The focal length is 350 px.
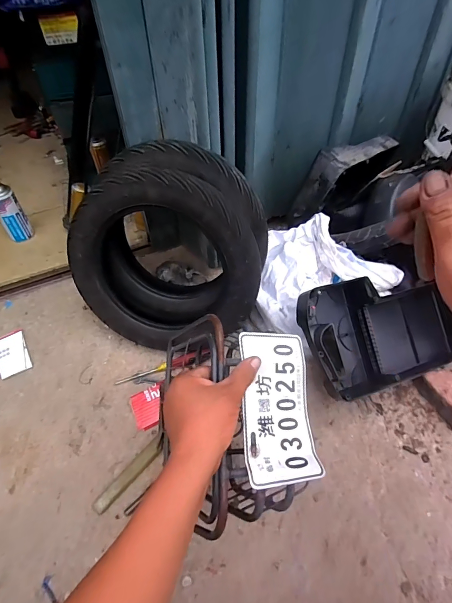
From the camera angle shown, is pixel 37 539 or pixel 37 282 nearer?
pixel 37 539

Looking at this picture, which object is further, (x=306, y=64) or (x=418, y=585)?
(x=306, y=64)

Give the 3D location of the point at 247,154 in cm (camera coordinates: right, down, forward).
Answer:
(4.7, -31.3, 75.4)

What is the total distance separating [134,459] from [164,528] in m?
0.414

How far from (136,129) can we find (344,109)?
490 millimetres

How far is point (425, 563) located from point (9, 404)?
2.673ft

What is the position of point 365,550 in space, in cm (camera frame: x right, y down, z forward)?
(23.0, 40.9, 58.3)

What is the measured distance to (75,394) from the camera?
74.4 cm

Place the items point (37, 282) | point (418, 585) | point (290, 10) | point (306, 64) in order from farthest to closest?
1. point (37, 282)
2. point (306, 64)
3. point (290, 10)
4. point (418, 585)

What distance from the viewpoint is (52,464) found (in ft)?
2.214

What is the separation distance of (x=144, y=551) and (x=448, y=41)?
126.2 cm

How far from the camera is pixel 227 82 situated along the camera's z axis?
2.058 ft

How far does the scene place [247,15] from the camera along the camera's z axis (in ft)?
1.931

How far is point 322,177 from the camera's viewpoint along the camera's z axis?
816 mm

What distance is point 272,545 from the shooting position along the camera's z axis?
0.596 m

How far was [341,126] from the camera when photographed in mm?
872

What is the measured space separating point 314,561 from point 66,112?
1162 millimetres

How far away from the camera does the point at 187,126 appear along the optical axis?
2.224 ft

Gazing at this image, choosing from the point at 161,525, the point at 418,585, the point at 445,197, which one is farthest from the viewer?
the point at 418,585

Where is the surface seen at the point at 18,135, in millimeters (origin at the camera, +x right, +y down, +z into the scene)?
(-850, -678, 1448)

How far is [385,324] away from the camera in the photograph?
79.1 centimetres

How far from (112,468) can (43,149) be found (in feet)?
4.117

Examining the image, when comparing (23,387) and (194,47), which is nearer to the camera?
(194,47)
